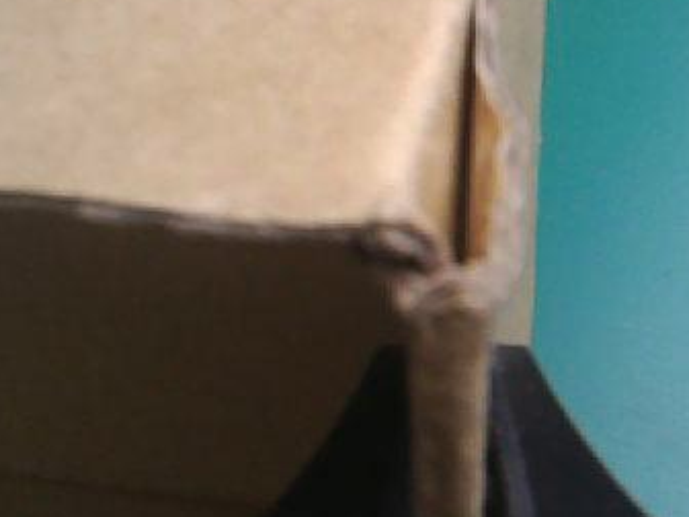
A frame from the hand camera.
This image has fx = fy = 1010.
[INFO] pixel (398,382) camera distance (inches): 4
[INFO] depth offset pixel (548,99) relative to pixel (651,282) (inches): 2
[INFO] more distant: pixel (378,448) or pixel (661,499): pixel (661,499)
